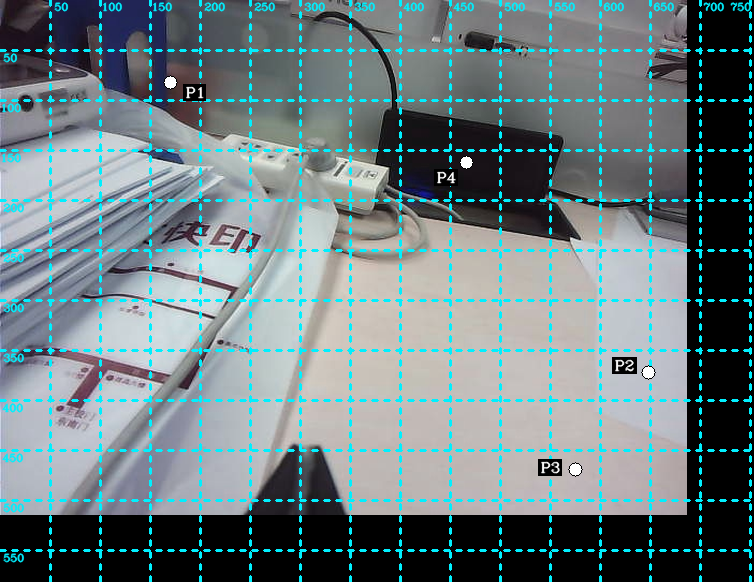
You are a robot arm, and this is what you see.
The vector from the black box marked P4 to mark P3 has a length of 421mm.
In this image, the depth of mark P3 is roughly 293mm.
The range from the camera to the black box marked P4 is 631mm.
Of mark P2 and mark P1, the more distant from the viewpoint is mark P1.
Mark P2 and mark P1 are 633mm apart.
